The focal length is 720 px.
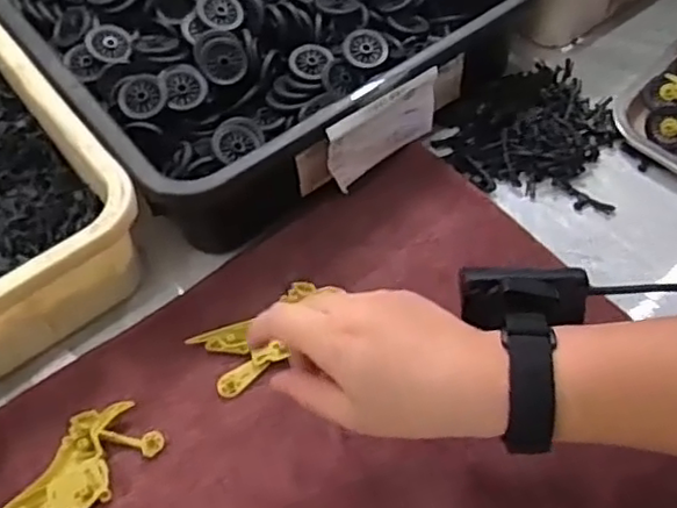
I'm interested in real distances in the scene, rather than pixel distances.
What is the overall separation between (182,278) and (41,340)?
0.102 m

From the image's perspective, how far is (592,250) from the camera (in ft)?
1.774

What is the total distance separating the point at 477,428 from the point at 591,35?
1.536 ft

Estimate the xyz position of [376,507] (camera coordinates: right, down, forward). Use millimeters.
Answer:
(25, 151, 441)

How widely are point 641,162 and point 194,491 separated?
16.62 inches

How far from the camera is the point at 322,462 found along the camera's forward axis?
0.461 meters

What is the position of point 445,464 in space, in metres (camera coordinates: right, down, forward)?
(0.067, 0.129, 0.448)

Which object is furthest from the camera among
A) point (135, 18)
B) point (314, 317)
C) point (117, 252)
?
point (135, 18)

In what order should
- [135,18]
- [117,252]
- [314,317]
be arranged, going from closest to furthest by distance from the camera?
[314,317]
[117,252]
[135,18]

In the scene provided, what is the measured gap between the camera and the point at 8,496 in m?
0.473

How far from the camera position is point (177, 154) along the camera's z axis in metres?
0.570

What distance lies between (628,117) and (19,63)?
48.4 centimetres

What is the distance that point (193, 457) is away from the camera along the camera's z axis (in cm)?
47.2

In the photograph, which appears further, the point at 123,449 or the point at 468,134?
the point at 468,134

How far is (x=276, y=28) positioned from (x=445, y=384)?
37.3 centimetres

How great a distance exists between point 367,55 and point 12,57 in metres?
0.264

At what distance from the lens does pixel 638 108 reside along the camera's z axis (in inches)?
23.10

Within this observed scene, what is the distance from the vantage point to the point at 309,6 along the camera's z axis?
0.612 m

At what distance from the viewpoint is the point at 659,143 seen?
56.6 cm

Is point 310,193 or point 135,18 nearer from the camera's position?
point 310,193

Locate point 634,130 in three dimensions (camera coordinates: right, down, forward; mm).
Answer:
(252, -105, 583)

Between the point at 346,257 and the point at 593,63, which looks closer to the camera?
the point at 346,257

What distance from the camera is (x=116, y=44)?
60.4 cm
